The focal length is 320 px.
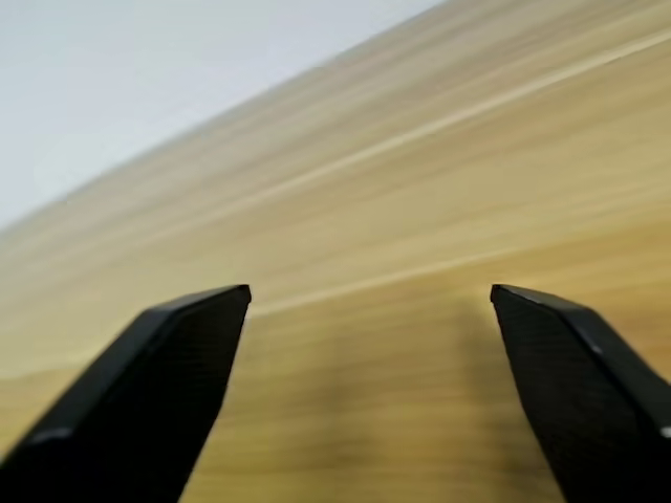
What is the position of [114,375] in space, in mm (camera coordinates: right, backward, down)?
(-37, -52, 17)

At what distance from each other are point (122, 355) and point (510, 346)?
0.09 metres

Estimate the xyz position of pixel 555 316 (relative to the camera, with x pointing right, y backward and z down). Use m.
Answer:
(0.045, -0.067, 0.010)

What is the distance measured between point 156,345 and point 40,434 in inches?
0.78

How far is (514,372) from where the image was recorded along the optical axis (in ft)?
0.27

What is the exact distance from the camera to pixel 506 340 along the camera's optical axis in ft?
0.28

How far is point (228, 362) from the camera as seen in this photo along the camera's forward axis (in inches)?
3.39

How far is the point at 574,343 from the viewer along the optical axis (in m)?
0.06

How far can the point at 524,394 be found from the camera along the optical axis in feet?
0.26

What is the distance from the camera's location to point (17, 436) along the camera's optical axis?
0.18 meters

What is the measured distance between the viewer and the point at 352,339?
0.407 ft

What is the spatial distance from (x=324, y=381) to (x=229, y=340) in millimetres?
44

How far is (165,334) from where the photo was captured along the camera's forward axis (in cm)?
6.1

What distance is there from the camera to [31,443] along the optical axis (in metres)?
0.04

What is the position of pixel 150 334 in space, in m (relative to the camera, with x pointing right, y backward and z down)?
(-0.036, -0.060, 0.012)

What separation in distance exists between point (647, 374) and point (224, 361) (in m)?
0.09
